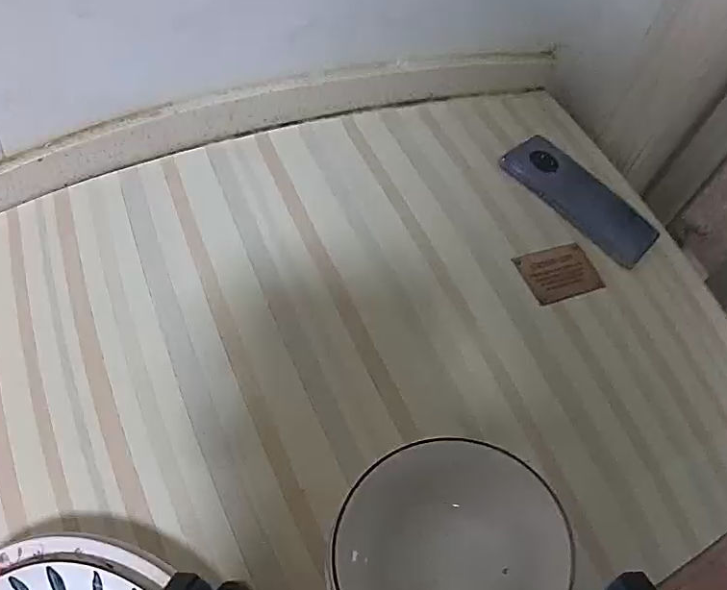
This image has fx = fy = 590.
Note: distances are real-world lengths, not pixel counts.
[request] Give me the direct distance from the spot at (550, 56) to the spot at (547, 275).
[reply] 0.291 m
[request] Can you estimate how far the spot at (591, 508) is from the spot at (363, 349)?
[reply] 0.194 m
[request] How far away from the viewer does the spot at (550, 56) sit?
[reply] 0.599 m
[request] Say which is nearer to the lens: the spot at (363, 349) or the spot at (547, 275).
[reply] the spot at (363, 349)
